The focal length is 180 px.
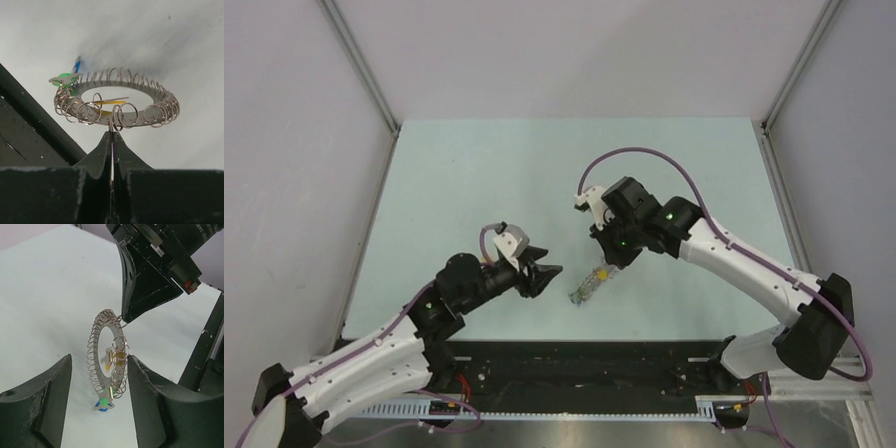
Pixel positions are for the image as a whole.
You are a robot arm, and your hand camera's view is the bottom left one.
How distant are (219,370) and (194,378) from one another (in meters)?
0.061

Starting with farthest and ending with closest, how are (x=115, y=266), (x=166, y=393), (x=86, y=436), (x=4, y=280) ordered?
(x=115, y=266) > (x=4, y=280) > (x=86, y=436) > (x=166, y=393)

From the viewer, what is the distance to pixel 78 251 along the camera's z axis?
2.202 ft

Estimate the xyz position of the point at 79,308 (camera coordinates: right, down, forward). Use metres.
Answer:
(-0.089, -0.075, 0.500)

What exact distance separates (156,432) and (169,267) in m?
0.145

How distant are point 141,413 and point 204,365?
40.9 centimetres

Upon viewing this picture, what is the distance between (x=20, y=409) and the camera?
5.4cm

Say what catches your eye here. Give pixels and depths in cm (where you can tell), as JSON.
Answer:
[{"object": "blue key", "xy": [103, 409], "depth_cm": 34.7}, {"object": "keyring", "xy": [96, 336]}]

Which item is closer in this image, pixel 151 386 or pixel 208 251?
pixel 151 386

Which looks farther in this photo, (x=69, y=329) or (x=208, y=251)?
(x=208, y=251)

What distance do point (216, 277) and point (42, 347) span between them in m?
0.663

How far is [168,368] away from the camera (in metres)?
0.427

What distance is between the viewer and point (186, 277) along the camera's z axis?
0.181 metres

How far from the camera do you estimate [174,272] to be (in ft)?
0.575

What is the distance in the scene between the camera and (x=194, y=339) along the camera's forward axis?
19.59 inches

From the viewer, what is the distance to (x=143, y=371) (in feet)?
0.355

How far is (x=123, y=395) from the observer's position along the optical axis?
0.373m

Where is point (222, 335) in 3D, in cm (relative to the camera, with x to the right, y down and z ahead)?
(30.2, -0.2, 51.5)
